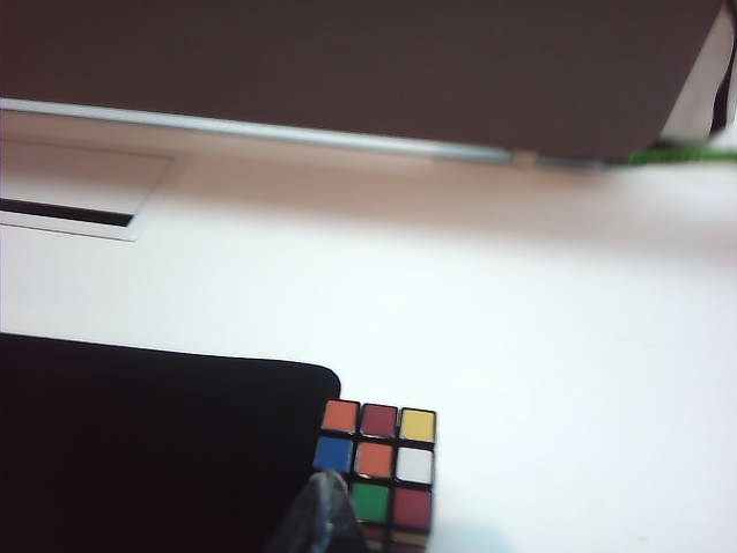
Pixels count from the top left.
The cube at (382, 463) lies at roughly 0.243 m from the camera.
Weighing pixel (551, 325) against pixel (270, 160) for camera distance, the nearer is pixel (551, 325).
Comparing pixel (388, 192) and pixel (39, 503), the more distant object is pixel (388, 192).
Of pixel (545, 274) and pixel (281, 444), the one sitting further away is pixel (545, 274).
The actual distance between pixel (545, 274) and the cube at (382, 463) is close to 0.216 m.
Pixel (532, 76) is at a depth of 0.410 m.
